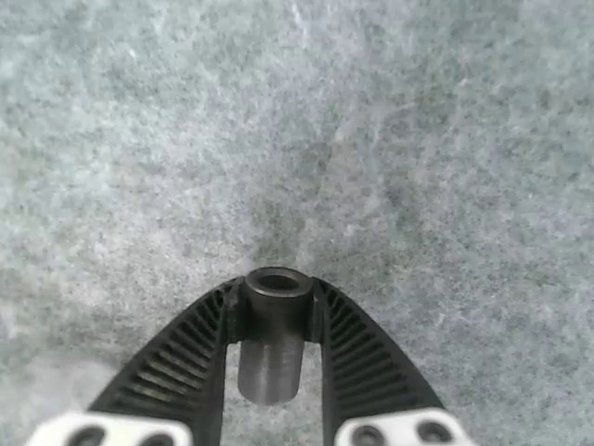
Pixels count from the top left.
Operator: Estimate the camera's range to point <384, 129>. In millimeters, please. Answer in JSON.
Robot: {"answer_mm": 126}
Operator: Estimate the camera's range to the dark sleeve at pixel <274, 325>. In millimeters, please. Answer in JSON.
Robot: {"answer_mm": 111}
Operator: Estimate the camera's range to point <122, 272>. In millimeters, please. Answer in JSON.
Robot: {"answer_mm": 136}
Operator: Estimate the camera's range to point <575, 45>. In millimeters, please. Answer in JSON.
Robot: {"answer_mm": 122}
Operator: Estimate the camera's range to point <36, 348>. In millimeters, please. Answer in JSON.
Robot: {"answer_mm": 140}
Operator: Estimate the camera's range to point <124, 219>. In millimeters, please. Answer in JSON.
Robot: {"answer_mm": 132}
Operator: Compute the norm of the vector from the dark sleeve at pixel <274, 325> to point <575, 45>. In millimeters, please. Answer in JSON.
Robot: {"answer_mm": 118}
